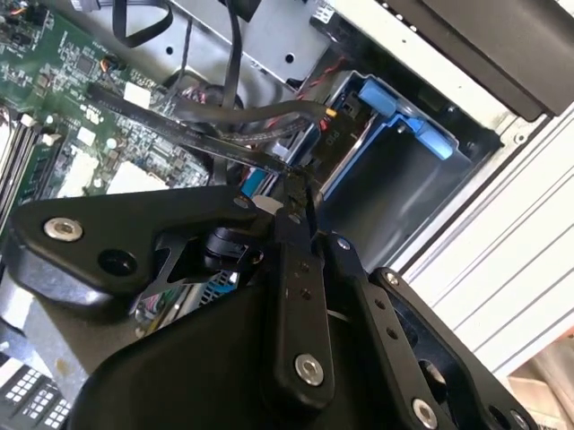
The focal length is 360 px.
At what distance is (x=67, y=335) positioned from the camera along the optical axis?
62 mm

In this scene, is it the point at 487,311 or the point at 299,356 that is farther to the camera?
the point at 487,311

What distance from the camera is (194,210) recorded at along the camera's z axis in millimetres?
95

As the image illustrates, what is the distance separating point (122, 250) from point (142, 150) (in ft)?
0.84

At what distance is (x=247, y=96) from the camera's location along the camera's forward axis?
294 millimetres

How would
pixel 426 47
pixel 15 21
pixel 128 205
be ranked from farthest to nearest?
pixel 15 21, pixel 426 47, pixel 128 205

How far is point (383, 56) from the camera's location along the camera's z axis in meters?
0.15

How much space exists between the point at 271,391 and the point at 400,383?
0.085 feet

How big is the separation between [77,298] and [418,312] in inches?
3.49

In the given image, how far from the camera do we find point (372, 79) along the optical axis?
15.1cm

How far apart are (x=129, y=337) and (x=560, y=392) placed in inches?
29.25

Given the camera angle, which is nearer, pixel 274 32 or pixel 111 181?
pixel 274 32

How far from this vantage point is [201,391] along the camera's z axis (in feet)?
0.20

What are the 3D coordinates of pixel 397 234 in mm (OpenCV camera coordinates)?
(59, 10, 186)

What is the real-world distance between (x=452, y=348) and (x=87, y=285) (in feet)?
0.29

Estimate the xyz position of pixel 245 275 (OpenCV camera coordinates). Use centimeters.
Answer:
(-1.3, 1.9, 11.0)

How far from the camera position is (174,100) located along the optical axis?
0.937ft

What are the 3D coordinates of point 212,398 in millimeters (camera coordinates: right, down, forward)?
(-12, 31, 59)

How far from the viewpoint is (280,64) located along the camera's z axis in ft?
0.66

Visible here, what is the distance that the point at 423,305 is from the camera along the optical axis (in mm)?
110

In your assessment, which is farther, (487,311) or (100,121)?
(487,311)

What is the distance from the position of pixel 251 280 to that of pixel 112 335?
1.75 inches

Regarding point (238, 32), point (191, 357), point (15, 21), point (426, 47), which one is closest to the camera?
point (191, 357)
